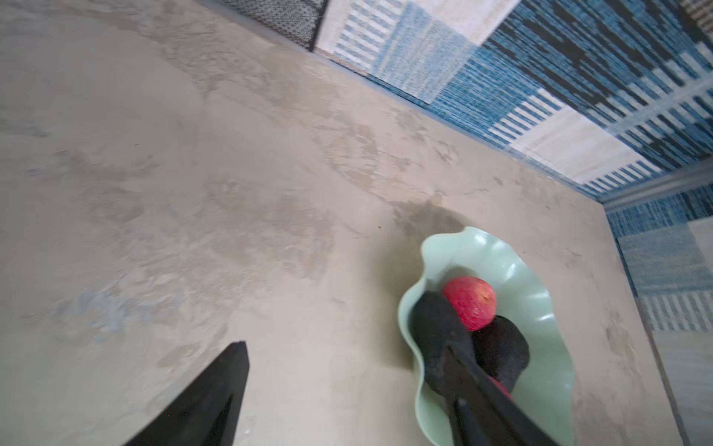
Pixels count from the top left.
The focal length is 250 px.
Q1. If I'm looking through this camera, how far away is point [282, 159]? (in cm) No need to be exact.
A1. 30 cm

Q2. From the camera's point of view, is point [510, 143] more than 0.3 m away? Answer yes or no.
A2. Yes

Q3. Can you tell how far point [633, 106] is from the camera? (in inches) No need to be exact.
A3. 17 in

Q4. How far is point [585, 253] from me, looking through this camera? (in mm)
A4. 507 mm

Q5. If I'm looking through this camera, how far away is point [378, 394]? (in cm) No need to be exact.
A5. 25 cm

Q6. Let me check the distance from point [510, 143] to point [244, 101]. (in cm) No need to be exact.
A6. 53 cm

